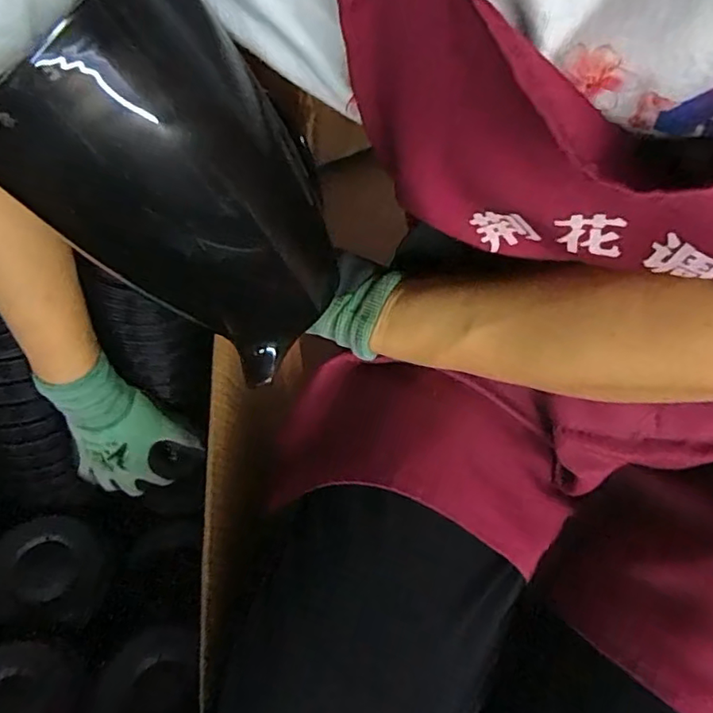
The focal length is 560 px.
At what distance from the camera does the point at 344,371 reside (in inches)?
15.95

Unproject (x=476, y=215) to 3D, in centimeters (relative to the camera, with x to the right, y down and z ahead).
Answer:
(5.5, -6.5, 26.7)

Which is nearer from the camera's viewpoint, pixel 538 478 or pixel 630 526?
pixel 630 526

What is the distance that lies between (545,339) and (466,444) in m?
0.082

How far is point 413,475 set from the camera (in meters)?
0.310

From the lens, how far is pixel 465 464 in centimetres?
32.5

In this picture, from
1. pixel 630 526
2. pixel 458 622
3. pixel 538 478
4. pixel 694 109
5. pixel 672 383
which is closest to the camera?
pixel 694 109

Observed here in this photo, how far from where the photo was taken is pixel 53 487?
54.2cm

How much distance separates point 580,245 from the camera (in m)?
0.259

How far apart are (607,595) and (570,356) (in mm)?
133

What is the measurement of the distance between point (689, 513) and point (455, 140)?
23.2 centimetres

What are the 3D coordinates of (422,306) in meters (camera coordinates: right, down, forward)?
(0.039, -0.029, 0.338)

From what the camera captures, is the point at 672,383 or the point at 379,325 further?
the point at 379,325

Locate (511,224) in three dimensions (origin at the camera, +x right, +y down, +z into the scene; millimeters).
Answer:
(70, -60, 264)

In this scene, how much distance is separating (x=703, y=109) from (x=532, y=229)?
9.3cm

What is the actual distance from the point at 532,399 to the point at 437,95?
200 mm

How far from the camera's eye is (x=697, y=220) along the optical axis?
0.217 m

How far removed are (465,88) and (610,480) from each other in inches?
9.55

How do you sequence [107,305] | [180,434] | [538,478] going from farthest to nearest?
[180,434]
[107,305]
[538,478]

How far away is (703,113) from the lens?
17.2 centimetres

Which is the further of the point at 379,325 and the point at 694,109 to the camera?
the point at 379,325

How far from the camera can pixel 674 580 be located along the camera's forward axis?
287 mm

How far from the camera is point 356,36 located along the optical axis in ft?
0.715
